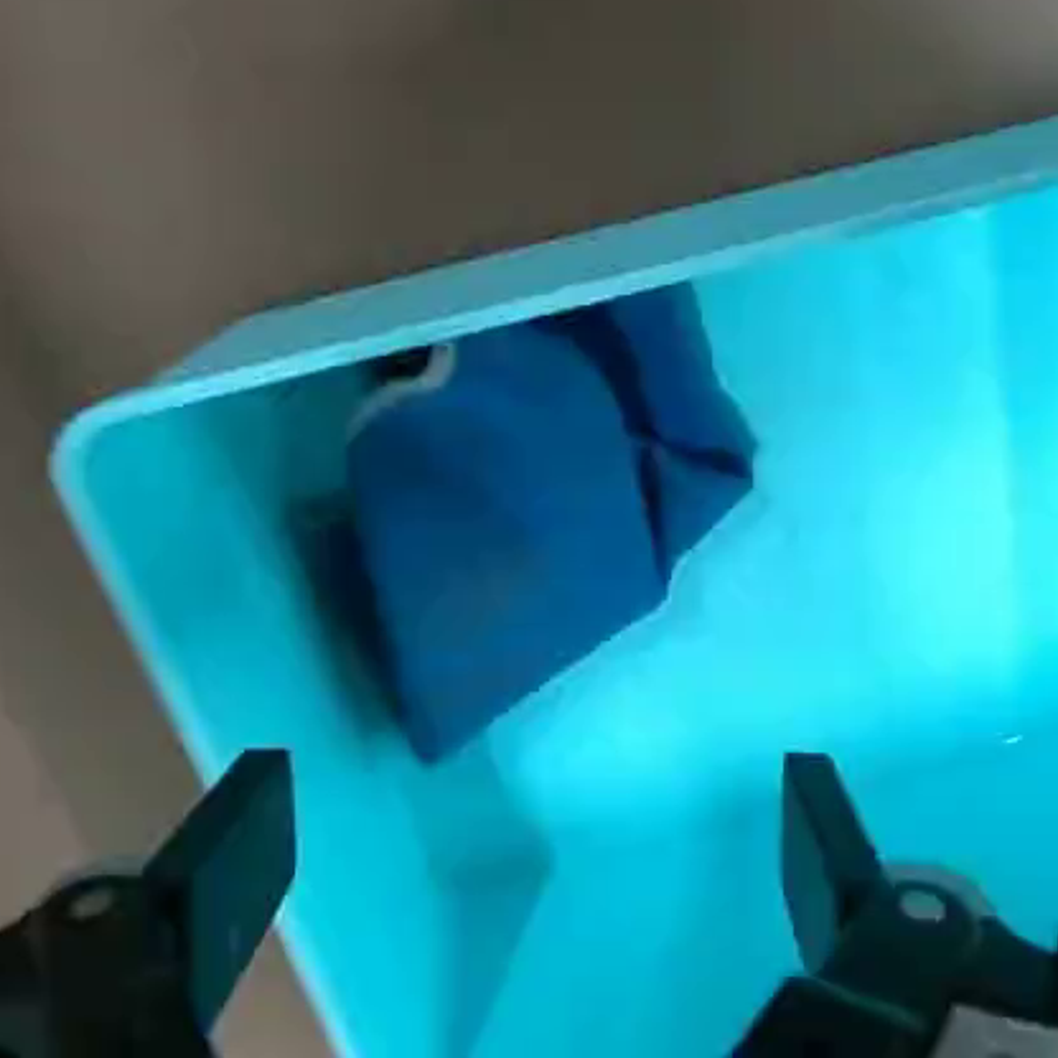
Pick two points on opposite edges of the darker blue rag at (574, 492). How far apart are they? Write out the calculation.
Real size: about 12.7 cm
Edge pixels: (361, 585), (744, 420)
Apparent size = sqrt((744 - 361)^2 + (585 - 420)^2) = 417 px
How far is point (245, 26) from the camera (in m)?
0.256
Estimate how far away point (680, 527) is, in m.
0.312
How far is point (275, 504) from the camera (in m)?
0.279
